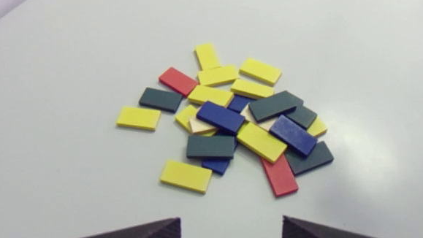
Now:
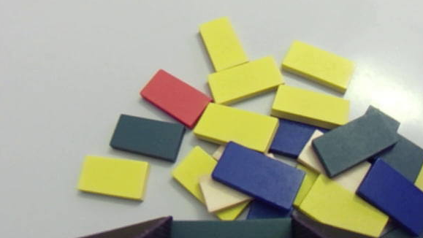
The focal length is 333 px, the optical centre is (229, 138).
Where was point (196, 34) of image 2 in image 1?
[193, 51]
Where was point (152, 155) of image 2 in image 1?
[163, 108]
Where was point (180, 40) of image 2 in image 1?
[182, 52]
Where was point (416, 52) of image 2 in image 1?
[322, 68]
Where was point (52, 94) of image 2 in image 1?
[101, 75]
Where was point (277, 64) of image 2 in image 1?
[237, 69]
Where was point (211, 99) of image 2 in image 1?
[198, 83]
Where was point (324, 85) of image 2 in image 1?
[262, 80]
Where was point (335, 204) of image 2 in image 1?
[257, 135]
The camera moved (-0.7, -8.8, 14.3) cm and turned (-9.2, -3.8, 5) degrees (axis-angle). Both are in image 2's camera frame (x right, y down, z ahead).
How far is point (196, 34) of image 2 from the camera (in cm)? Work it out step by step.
Match in image 1: (193, 51)
Lens distortion: small
Corrected for the turn = (193, 51) rotated by (9.2, 3.8, -5) degrees = (204, -6)
Disparity in y = -6 - 34 = -40 px
Pixels from centre = -6 - 138 = -144 px
Depth = (focal length · move down - pixels from centre · move ahead) / disparity = (333 · (-8.8) - (-144) · 14.3) / (-40) = (-2930.4 - (-2059.2)) / (-40) = -871.2 / (-40) = 21.8 cm
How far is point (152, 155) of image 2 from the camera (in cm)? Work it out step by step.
Match in image 1: (163, 108)
Lens distortion: small
Corrected for the turn = (163, 108) rotated by (9.2, 3.8, -5) degrees = (180, 59)
Disparity in y = 59 - 155 = -96 px
Pixels from centre = 59 - 138 = -79 px
Depth = (focal length · move down - pixels from centre · move ahead) / disparity = (333 · (-8.8) - (-79) · 14.3) / (-96) = (-2930.4 - (-1129.7)) / (-96) = -1800.7 / (-96) = 18.8 cm
